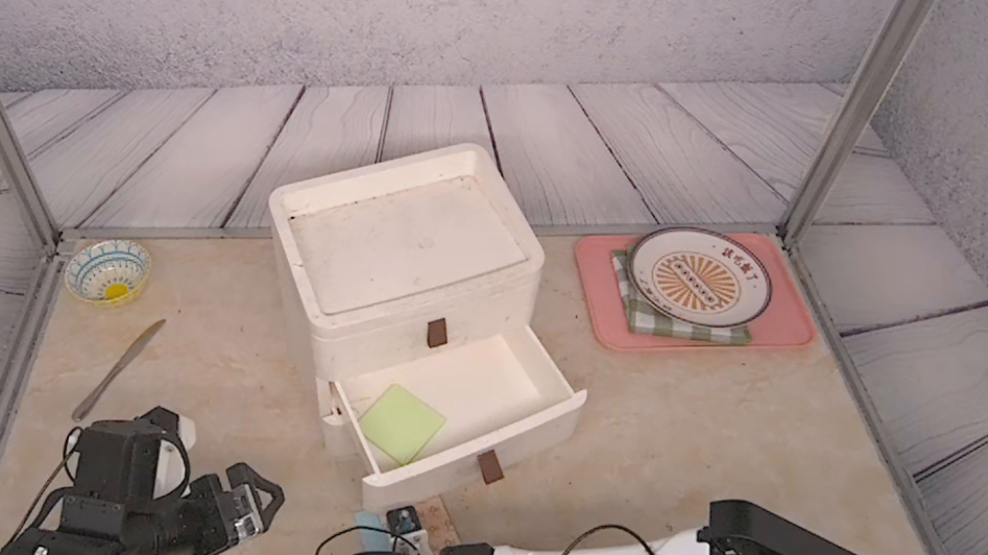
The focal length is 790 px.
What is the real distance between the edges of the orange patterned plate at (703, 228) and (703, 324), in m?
0.166
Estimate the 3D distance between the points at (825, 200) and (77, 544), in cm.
114.3
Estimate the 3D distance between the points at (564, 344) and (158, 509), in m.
0.631
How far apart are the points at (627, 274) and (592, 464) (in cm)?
31.2
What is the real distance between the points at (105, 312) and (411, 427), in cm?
49.0
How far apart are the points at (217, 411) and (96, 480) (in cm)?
44.2
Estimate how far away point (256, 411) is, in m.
1.036
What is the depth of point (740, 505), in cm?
48.9
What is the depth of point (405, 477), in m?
0.811
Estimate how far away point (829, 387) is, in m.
1.054
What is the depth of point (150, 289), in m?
1.165
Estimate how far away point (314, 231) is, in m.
0.914
